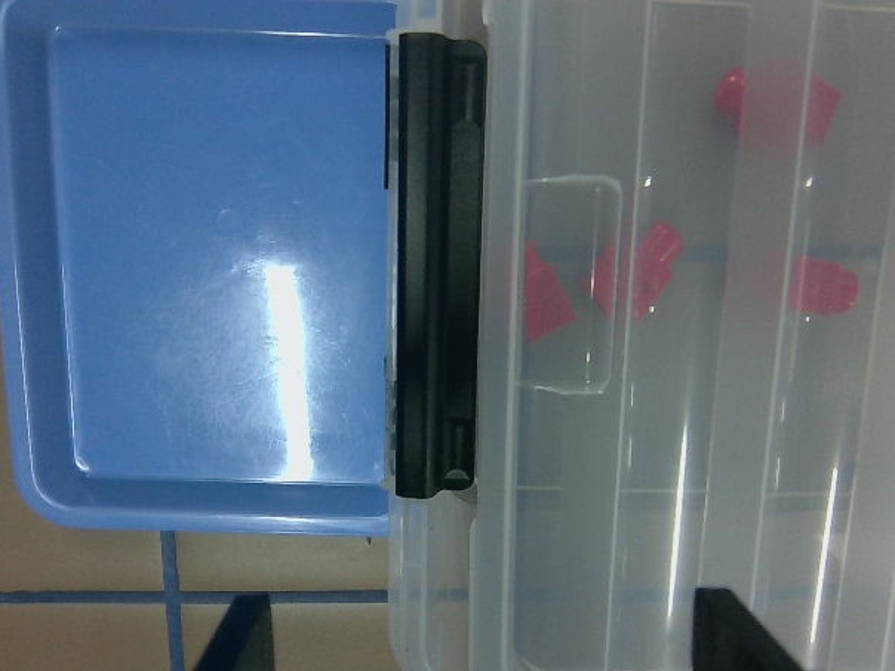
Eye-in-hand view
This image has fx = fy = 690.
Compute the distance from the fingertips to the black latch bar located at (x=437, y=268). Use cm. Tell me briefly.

Something like 14 cm.

